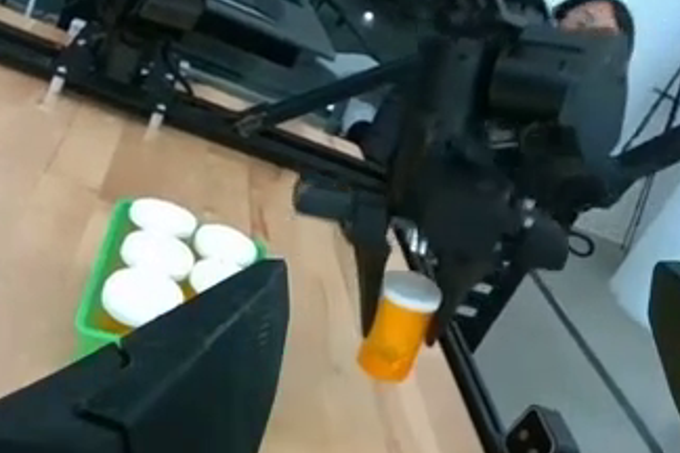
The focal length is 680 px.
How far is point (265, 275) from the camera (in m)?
0.10
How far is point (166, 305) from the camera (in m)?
0.40
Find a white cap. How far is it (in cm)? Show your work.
Pixel: (139, 296)
Endpoints: (105, 310), (169, 278)
Size in pixels = √((169 − 105)² + (310 − 278)²) = 72 px
Actual size ≈ 4.1 cm
Distance = focal length × actual size / size in pixels = 680 × 4.1 / 72 = 38.7 cm
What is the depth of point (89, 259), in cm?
50.8
